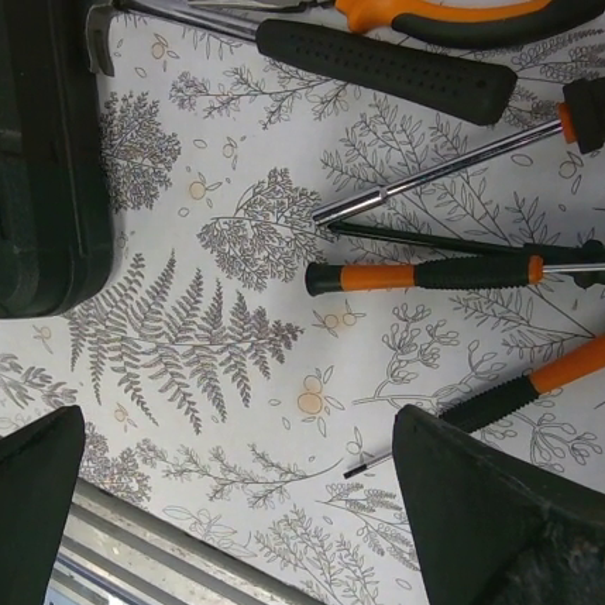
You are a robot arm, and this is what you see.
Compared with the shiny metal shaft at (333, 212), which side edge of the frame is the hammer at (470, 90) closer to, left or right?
right
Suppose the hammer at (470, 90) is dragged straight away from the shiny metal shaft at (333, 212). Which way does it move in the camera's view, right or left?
right
